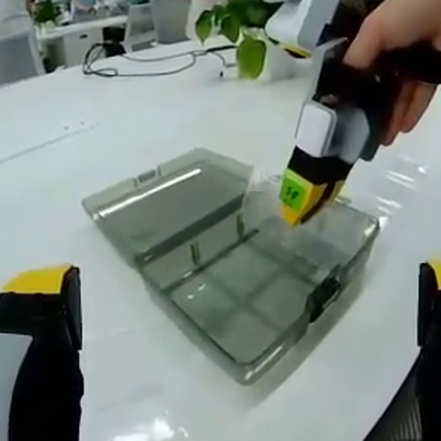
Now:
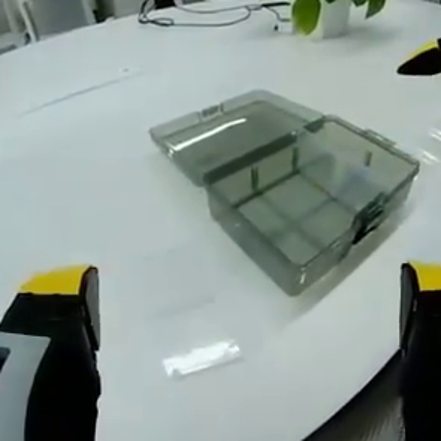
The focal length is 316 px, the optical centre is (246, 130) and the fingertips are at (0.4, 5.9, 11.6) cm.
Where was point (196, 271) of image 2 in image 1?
[137, 360]
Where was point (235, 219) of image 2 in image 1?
[170, 305]
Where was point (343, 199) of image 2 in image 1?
[296, 269]
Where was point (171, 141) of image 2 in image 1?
[106, 212]
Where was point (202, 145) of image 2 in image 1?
[139, 217]
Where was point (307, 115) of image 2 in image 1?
[251, 175]
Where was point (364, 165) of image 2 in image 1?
[318, 227]
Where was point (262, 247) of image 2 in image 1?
[202, 337]
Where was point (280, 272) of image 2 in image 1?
[227, 363]
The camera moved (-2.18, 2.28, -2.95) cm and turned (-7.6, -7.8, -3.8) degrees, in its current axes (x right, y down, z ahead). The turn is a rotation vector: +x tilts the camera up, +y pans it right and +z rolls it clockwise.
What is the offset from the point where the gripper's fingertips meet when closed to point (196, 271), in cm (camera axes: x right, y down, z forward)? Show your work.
Match in image 1: (137, 360)
Lens distortion: too large to triangulate
Estimated depth ~ 22.3 cm
Right of the camera ~ -3.9 cm
Down from the camera ~ 10.8 cm
From the fingertips = (right, down, depth) - fingertips = (-3.9, 10.8, 22.3) - (0.4, 5.9, 11.6) = (-4.3, 4.9, 10.7) cm
Between the fingers? no
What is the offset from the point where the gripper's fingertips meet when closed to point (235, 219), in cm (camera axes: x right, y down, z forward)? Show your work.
Match in image 1: (170, 305)
Lens distortion: too large to triangulate
Estimated depth ~ 21.7 cm
Right of the camera ~ -0.8 cm
Down from the camera ~ 6.3 cm
From the fingertips = (right, down, depth) - fingertips = (-0.8, 6.3, 21.7) - (0.4, 5.9, 11.6) = (-1.2, 0.4, 10.1) cm
Between the fingers? no
